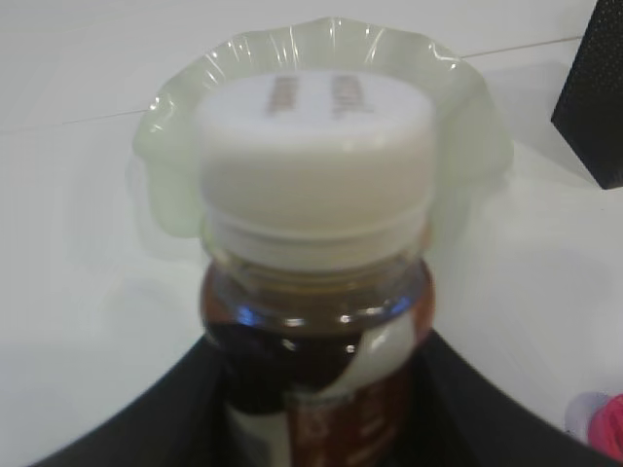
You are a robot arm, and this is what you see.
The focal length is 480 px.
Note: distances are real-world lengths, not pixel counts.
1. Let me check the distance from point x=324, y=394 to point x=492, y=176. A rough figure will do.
29 centimetres
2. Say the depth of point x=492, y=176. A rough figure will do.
33 centimetres
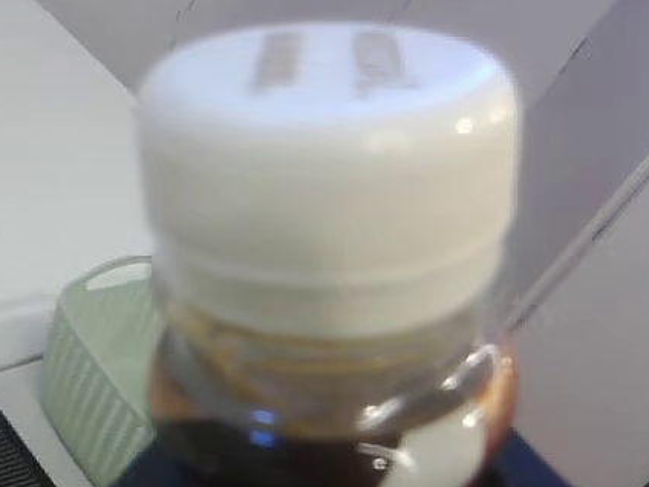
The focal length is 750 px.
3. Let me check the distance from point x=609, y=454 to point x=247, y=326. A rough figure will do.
163 centimetres
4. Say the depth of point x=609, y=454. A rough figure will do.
154 centimetres
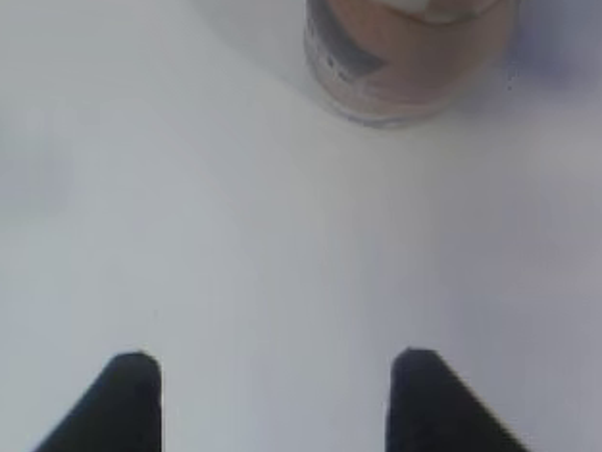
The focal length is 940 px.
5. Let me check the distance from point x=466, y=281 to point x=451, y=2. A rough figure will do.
14 centimetres
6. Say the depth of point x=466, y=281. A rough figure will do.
32 centimetres
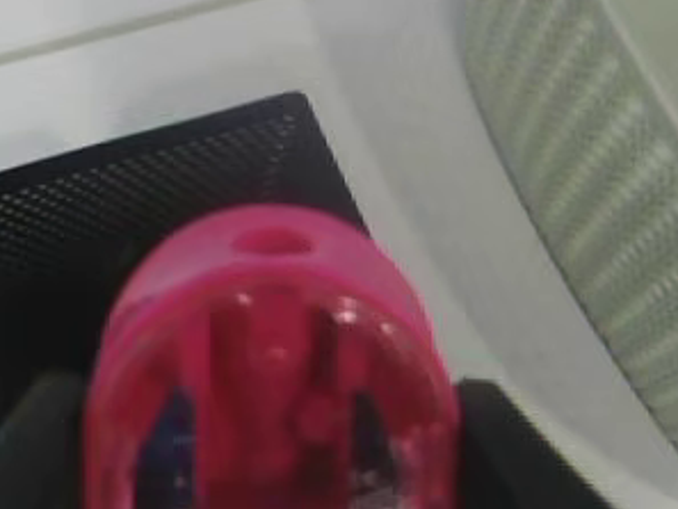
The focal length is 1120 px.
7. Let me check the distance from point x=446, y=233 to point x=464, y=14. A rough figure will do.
7 centimetres
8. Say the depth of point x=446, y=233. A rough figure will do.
33 centimetres
